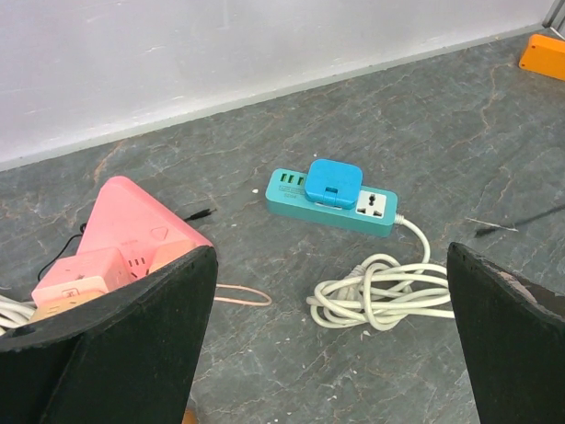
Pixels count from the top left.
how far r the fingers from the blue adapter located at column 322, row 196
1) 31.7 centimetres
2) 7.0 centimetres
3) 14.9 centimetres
1
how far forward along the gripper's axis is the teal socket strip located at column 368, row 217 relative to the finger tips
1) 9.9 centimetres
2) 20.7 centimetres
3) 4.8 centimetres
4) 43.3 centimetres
2
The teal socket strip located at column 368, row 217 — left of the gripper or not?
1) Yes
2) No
2
